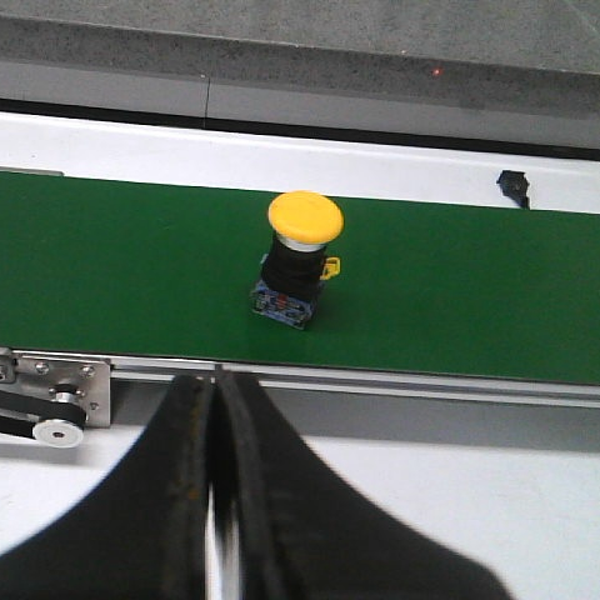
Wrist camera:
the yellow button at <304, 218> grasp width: 3.8 cm
